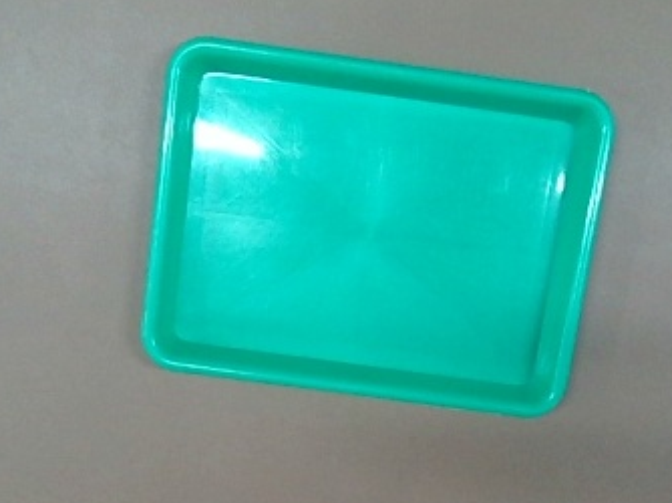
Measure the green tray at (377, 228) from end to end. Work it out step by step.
Physical size ≈ 33.4 cm
Opposite edges: (157, 199), (587, 259)
Size in pixels = sqrt((587 - 157)^2 + (259 - 199)^2) = 434 px
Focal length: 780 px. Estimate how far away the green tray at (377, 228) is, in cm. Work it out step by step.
Depth = focal length * physical size / size in pixels = 780 * 33.4 / 434 = 60.0 cm
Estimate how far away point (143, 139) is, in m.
0.608
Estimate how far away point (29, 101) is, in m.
0.602
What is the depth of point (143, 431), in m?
0.648
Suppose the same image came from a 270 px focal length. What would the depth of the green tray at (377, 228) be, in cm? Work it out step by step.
Depth = focal length * physical size / size in pixels = 270 * 33.4 / 434 = 20.8 cm
